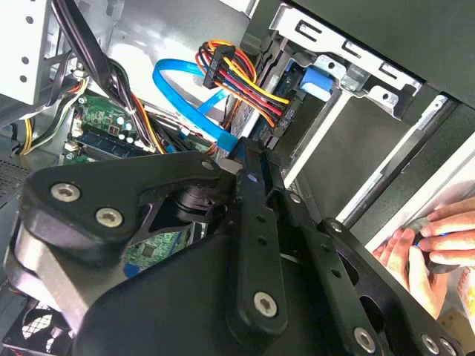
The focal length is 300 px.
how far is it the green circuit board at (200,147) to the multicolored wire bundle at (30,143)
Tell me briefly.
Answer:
Roughly 7.3 in in a straight line.
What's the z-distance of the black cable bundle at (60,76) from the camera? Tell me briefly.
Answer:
The black cable bundle at (60,76) sits about 8.8 in away.
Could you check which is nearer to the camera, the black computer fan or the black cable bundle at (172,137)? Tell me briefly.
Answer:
The black cable bundle is in front.
